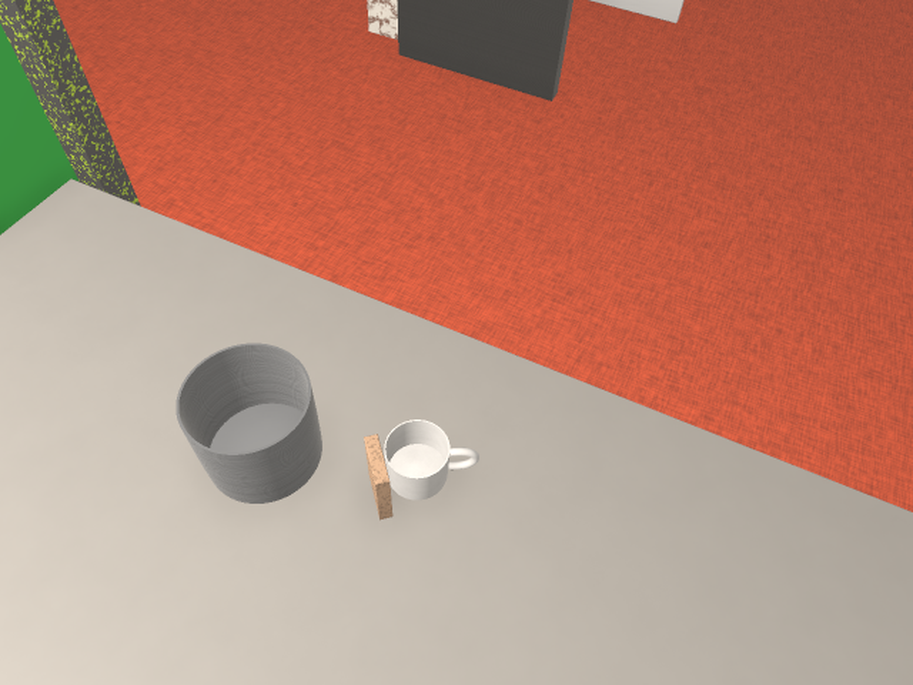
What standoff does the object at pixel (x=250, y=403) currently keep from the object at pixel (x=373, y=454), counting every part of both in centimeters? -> 6.4
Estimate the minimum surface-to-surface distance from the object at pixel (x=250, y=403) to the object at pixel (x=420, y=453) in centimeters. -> 8.4
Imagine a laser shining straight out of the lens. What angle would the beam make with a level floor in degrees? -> 53
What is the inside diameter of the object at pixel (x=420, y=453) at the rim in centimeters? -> 7.5
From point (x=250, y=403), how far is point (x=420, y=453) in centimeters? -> 23.6
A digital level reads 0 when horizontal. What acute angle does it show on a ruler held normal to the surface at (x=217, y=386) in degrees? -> 0
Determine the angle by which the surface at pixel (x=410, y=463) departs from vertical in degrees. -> 90
